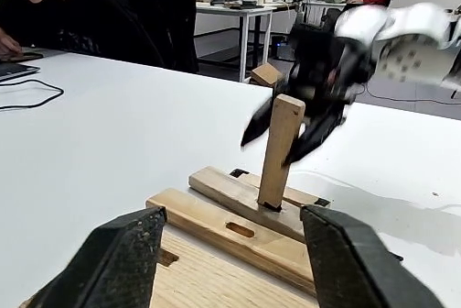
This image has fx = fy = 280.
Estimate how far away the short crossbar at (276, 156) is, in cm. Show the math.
Actual size: about 11.2 cm
Edge pixels: (264, 206), (291, 97)
Size in the image = sqrt((291 - 264)^2 + (206 - 97)^2) = 112 px
Depth = focal length * actual size / size in the image = 280 * 11.2 / 112 = 28.0 cm
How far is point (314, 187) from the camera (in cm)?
35.5
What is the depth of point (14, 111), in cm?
51.9
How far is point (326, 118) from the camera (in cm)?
25.7
